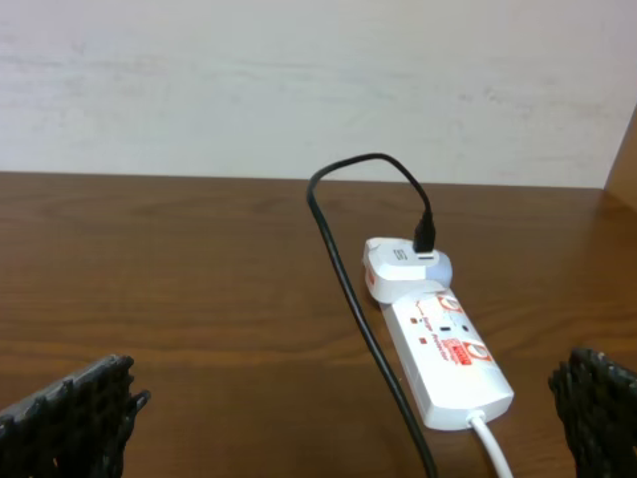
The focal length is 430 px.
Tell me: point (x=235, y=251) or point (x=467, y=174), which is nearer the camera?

Point (x=235, y=251)

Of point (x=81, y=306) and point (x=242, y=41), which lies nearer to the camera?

Point (x=81, y=306)

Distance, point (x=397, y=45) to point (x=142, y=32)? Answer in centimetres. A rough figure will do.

~31 centimetres

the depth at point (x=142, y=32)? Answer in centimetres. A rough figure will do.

~52 centimetres

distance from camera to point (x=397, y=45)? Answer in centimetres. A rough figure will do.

~55 centimetres

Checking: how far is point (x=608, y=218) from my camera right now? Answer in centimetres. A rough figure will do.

~59 centimetres

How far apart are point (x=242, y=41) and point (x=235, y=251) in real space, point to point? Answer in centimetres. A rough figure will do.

~27 centimetres

